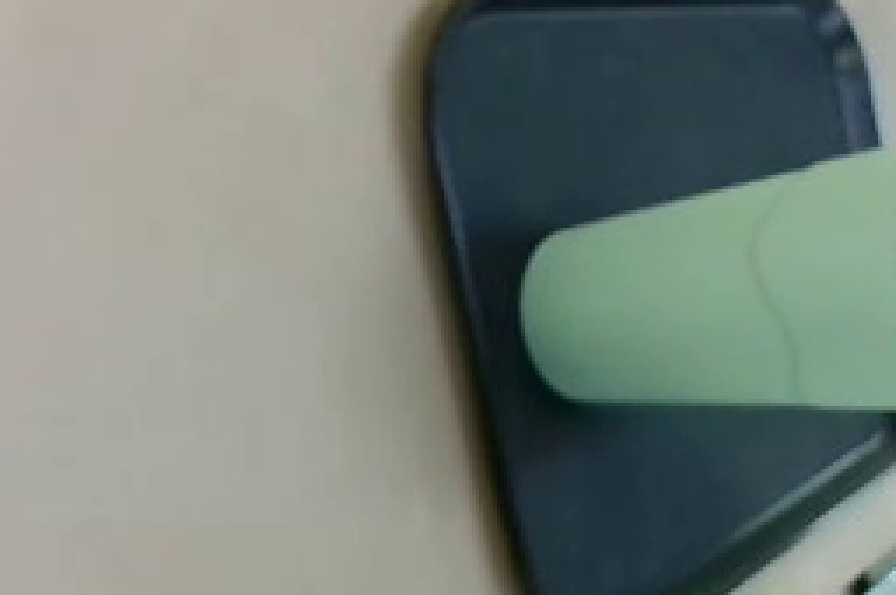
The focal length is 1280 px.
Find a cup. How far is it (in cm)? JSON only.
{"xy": [841, 285], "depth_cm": 36.8}
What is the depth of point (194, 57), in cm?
36.2
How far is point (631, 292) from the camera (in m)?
0.425
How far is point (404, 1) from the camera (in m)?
0.431
